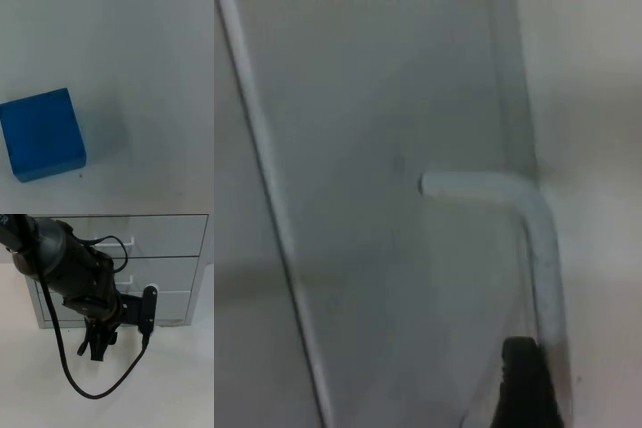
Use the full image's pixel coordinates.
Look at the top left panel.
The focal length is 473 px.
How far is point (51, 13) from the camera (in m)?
0.382
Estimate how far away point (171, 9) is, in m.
0.377
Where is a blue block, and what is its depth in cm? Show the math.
Pixel: (40, 133)
Opposite edges: (5, 144), (78, 126)
Size in the image = √((78 - 5)² + (144 - 126)²) = 75 px
Physical size ≈ 4.9 cm
Depth = focal length · physical size / size in the image = 473 · 4.9 / 75 = 30.9 cm
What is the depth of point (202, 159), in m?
0.346
